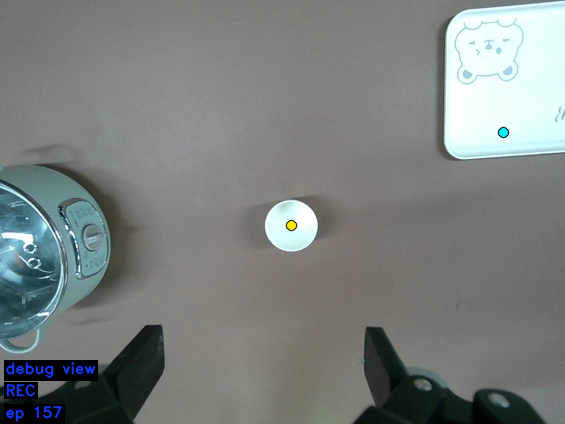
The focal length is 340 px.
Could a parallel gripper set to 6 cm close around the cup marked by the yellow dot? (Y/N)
N
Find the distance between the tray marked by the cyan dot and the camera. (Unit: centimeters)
54.5
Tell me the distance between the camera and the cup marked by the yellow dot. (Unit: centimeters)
55.3
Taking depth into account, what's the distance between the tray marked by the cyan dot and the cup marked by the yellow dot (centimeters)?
37.2
